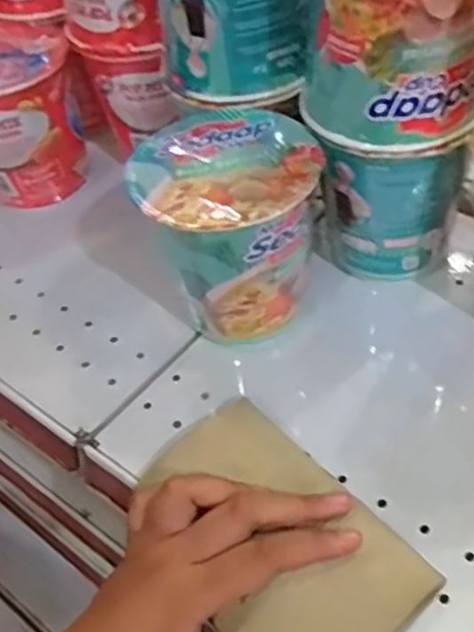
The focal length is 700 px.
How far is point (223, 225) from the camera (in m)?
0.376
